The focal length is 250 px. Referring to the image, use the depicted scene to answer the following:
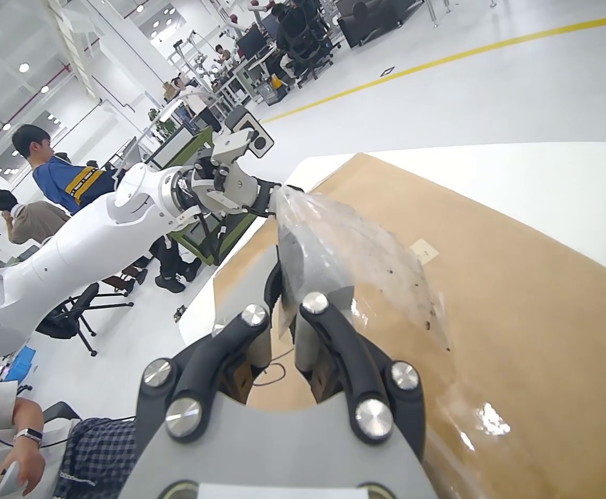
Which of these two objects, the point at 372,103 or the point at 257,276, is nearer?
the point at 257,276

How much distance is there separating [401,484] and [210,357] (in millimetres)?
52

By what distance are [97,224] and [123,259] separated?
5.9 centimetres

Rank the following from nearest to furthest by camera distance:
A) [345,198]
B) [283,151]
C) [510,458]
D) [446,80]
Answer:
[510,458]
[345,198]
[446,80]
[283,151]

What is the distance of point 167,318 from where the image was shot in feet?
6.313

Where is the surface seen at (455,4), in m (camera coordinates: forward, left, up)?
(2.392, -1.582, 2.533)

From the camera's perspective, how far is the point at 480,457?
102 mm

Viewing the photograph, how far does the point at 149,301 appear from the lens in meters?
2.289

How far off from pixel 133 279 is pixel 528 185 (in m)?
3.356

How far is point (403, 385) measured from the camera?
0.066 metres

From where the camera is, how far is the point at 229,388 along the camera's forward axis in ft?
0.234

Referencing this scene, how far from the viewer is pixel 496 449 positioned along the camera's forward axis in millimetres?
100

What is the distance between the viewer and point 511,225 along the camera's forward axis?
0.149 m

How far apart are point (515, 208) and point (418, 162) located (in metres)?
0.195

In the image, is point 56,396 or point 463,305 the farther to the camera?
point 56,396

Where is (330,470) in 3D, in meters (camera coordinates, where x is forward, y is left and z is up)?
(0.051, -0.006, -0.046)

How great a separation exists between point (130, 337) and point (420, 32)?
410.1cm

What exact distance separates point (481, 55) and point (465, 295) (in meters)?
2.355

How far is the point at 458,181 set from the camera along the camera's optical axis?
1.285ft

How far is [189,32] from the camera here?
482.9 centimetres

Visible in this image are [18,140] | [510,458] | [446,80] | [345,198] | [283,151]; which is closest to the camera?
[510,458]

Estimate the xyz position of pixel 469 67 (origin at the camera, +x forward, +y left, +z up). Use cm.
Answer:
(166.1, -115.0, 125.6)

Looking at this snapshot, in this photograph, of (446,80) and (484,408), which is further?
(446,80)
